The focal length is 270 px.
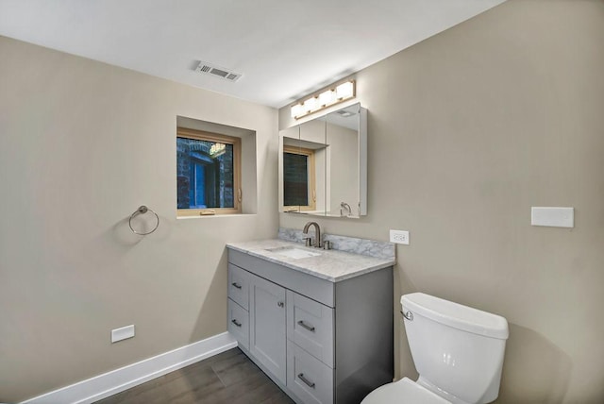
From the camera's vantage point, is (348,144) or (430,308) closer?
(430,308)

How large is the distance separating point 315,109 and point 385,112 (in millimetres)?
682

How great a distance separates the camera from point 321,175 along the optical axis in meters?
2.34

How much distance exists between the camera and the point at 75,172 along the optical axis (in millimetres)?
1813

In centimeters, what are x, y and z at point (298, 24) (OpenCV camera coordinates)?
(-2, -100, 154)

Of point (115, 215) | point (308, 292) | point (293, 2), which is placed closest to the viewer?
point (293, 2)

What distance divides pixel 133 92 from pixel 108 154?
1.64ft

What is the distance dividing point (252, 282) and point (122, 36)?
1.83m

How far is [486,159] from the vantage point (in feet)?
4.77

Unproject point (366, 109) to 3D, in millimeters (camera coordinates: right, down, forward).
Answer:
(475, -683, 2010)

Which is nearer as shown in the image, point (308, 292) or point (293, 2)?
point (293, 2)

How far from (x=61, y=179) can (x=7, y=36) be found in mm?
865

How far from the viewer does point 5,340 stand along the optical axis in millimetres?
1611

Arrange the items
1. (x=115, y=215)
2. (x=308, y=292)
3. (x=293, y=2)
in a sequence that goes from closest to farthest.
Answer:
(x=293, y=2), (x=308, y=292), (x=115, y=215)

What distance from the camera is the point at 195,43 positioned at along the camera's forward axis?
1.72m

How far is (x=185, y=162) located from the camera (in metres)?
2.54

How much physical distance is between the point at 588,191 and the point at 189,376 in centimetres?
265

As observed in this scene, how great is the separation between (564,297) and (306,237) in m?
1.70

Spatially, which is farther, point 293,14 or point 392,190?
point 392,190

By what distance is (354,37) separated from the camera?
5.44 ft

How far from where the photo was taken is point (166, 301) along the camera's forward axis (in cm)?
218

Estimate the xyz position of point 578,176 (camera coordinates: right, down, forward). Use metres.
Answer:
(1.20, -0.11, 1.19)

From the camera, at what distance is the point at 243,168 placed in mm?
2875
